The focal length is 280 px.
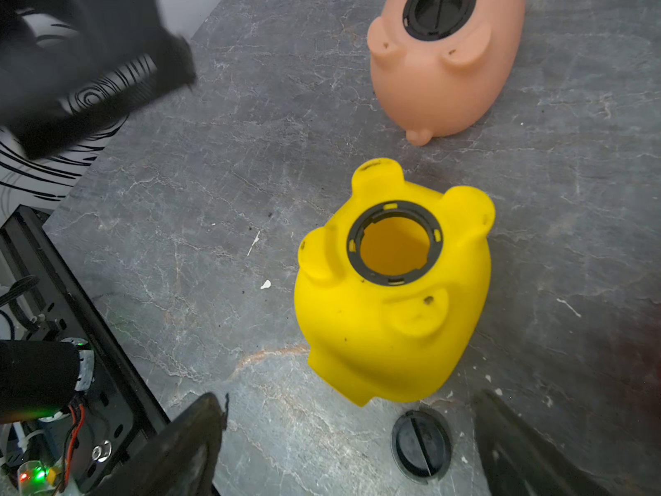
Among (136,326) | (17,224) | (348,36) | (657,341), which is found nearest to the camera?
(657,341)

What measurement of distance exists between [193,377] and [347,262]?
206 millimetres

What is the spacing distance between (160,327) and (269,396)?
0.461ft

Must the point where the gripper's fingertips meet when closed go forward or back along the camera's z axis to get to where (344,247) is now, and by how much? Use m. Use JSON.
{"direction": "forward", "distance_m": 0.044}

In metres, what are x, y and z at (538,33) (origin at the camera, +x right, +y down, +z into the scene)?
(0.192, -0.184, 0.244)

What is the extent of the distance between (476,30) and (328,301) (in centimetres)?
16.4

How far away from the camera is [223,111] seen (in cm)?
36.4

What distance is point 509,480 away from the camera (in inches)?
2.97

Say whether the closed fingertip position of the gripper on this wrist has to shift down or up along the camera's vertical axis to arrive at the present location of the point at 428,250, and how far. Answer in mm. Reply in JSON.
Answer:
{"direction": "up", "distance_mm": 49}

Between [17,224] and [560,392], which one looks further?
[17,224]

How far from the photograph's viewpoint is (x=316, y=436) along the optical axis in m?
0.205

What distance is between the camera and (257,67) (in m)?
0.369

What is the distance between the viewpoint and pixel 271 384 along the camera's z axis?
9.03 inches

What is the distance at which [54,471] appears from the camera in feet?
0.829

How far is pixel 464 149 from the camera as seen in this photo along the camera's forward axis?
23.4 centimetres

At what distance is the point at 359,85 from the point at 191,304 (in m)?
0.274

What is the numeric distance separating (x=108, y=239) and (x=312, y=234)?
34.4cm

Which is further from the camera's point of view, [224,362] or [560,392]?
[224,362]

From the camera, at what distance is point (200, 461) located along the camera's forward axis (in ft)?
0.276

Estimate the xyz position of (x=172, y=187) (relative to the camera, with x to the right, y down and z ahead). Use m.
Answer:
(-0.192, -0.068, 0.349)

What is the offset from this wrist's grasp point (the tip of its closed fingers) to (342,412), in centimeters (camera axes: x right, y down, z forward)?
(0.3, 6.2, 10.9)

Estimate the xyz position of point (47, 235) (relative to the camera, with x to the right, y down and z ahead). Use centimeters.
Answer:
(-39.5, -1.6, 41.0)

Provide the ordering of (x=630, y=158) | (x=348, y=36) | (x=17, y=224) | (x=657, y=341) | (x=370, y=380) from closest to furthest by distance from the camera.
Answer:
(x=370, y=380)
(x=657, y=341)
(x=630, y=158)
(x=348, y=36)
(x=17, y=224)

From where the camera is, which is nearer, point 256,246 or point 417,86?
point 417,86

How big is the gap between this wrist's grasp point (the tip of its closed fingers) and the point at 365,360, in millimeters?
28

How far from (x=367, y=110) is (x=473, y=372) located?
0.793ft

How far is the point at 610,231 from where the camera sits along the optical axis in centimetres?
18.0
